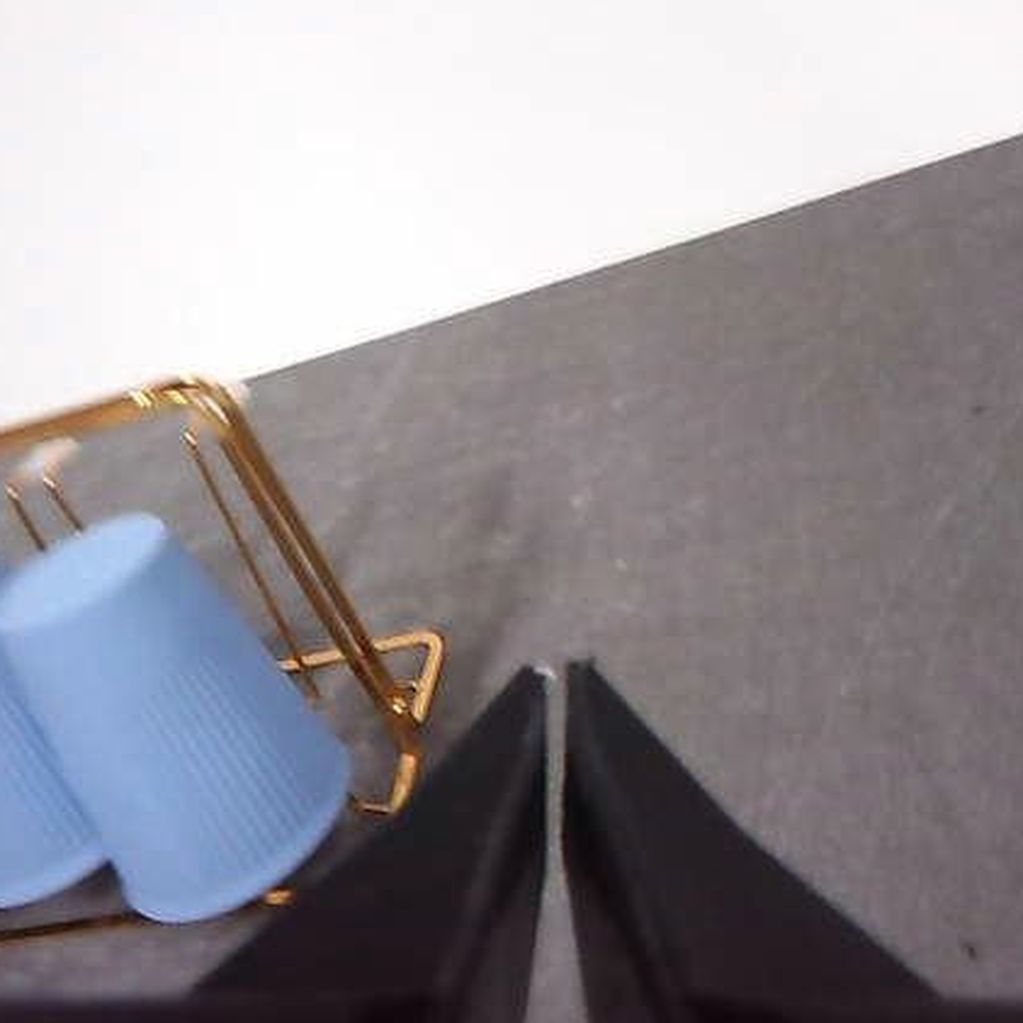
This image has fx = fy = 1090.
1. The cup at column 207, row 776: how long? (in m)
Around 0.126 metres
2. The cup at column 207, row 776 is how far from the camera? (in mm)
Around 335 millimetres
